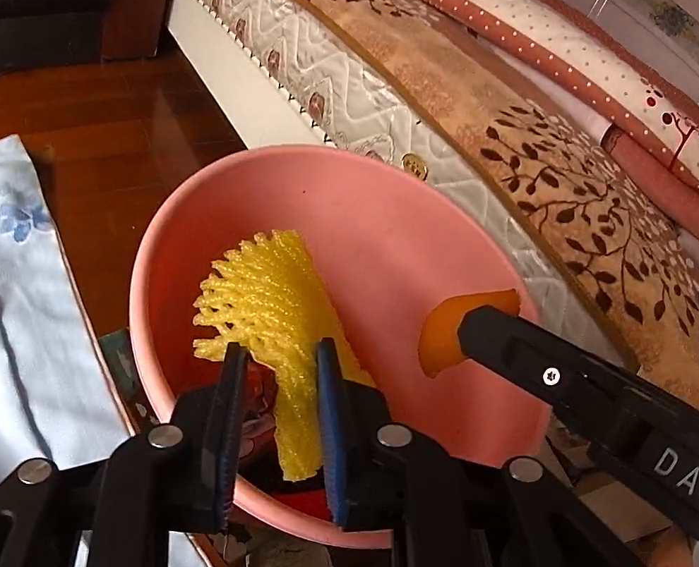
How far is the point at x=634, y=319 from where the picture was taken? 38.2 cm
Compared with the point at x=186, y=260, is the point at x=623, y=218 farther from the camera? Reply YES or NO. YES
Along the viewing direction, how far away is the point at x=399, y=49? 53.7 cm
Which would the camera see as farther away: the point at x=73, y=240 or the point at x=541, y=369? the point at x=73, y=240
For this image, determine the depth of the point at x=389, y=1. 65.1 cm
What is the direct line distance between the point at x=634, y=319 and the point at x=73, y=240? 89.5 cm
